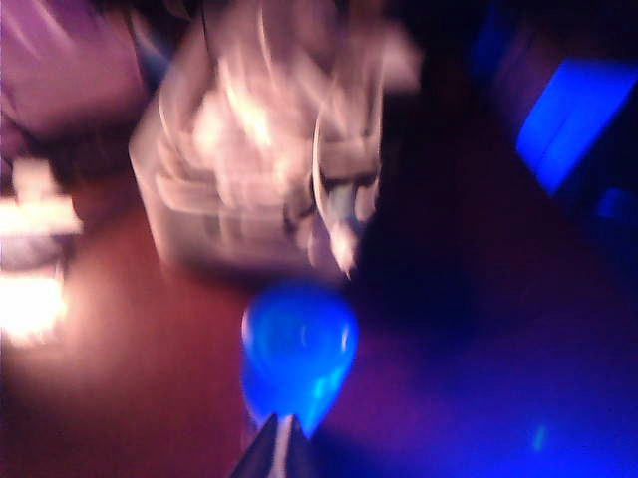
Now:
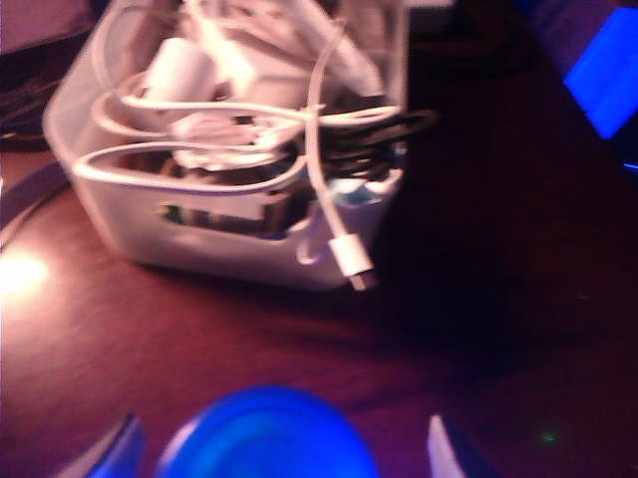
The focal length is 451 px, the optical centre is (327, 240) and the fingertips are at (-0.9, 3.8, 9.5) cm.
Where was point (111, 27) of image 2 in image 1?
[166, 88]
